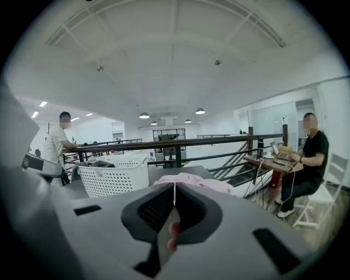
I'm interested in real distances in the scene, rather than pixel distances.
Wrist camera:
> distance the spot at <188, 73> and the spot at <121, 149>
They're about 3.61 metres apart.
> how far is the spot at <135, 98> from the spot at <214, 69> in real life
About 3.98 metres apart.
> Quick one: depth of the spot at <205, 86>?
Depth: 3.45 metres.
> does the camera sit more than 8.3 metres from the spot at <135, 98>
(yes/no)
No
